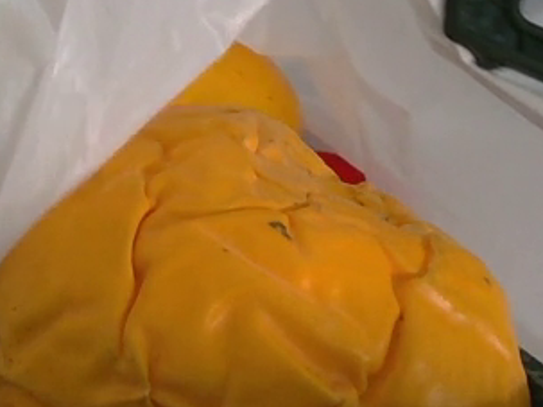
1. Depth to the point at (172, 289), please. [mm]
Around 67 millimetres.
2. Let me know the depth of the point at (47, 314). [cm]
7.0 centimetres from the camera.
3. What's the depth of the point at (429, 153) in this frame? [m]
About 0.254 metres.
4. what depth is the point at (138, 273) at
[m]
The point at (138, 273) sits about 0.069 metres away.
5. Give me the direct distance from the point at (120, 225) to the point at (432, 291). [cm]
~3.3 centimetres
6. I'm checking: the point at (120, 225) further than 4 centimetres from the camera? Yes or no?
Yes.
